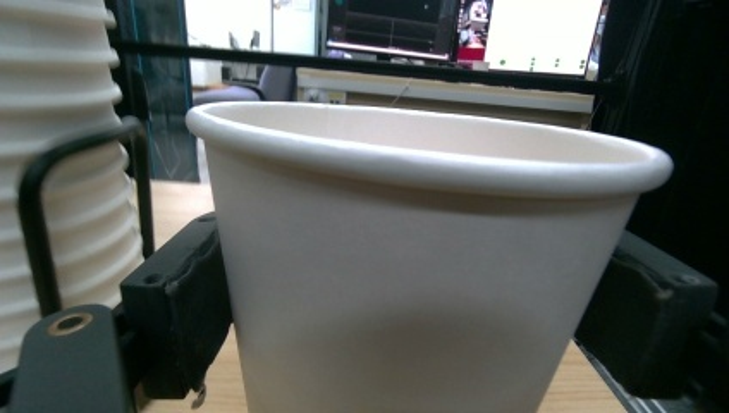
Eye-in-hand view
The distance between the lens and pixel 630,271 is 67 mm.
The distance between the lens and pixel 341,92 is 1481 mm.
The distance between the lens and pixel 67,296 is 138 mm.
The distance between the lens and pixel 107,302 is 153 mm.
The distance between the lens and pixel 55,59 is 116 mm.
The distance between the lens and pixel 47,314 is 128 mm.
